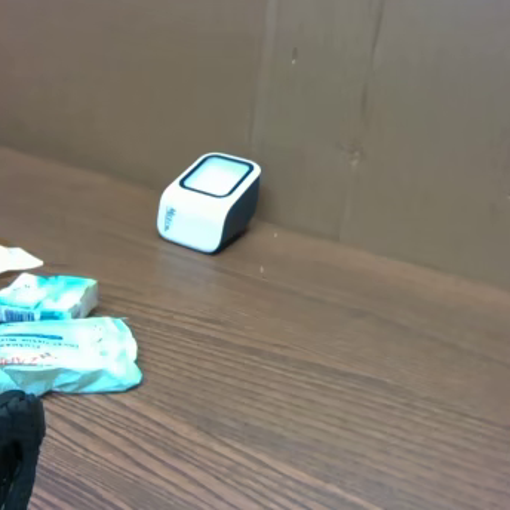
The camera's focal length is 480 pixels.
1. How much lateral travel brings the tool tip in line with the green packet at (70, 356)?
left: 15.6 cm
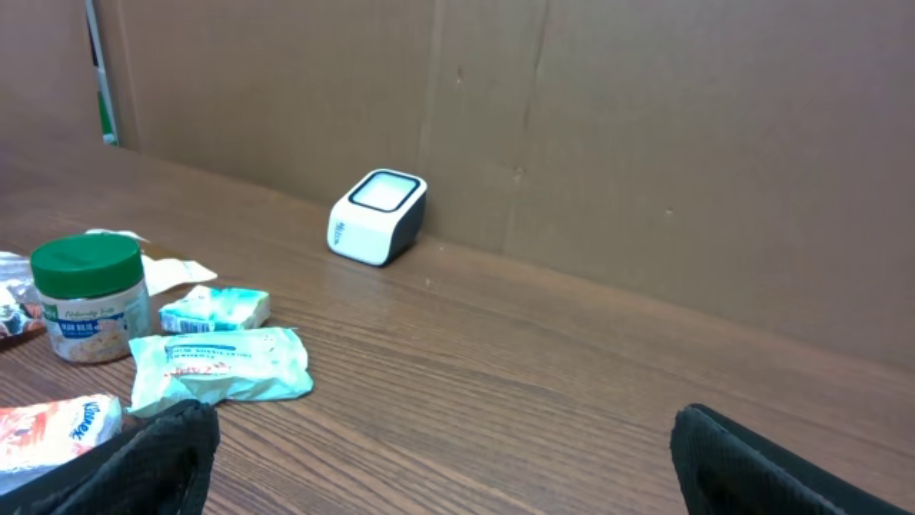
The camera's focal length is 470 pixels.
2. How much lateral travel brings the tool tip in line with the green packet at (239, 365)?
left: 15.9 cm
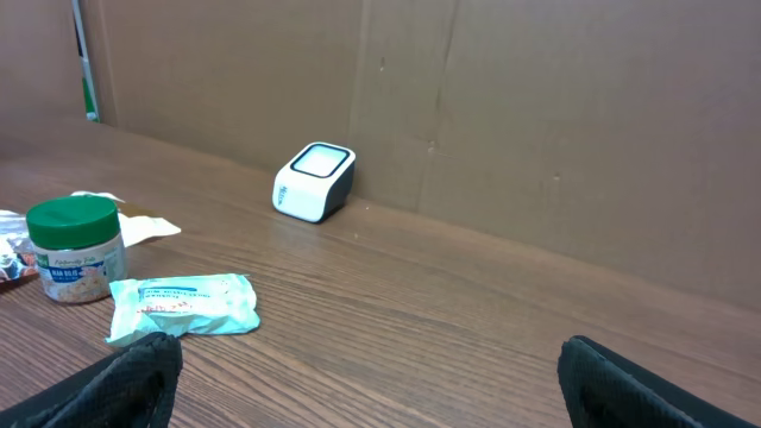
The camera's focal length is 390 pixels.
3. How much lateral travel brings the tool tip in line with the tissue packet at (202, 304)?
left: 15.8 cm
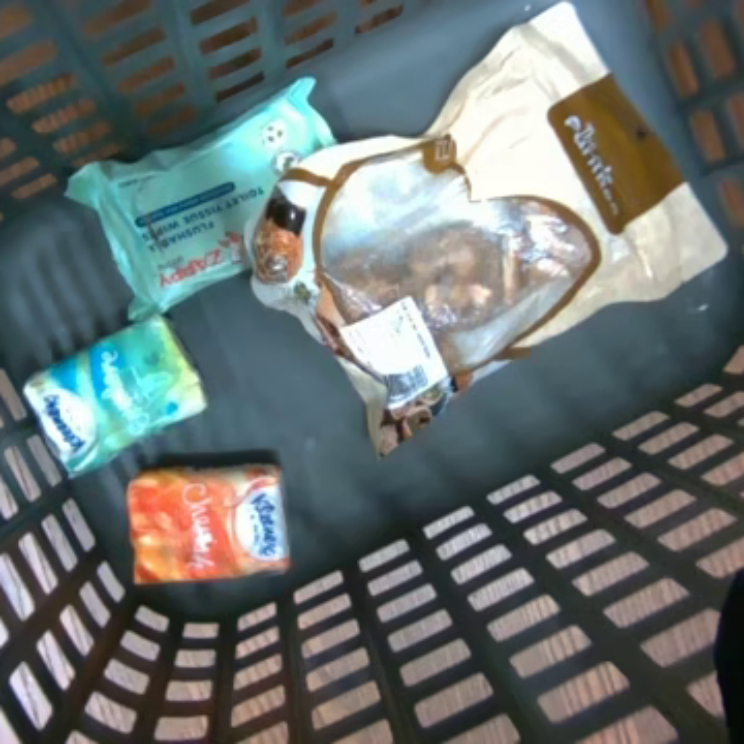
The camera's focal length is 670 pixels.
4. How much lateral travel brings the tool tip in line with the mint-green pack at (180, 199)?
left: 6.4 cm
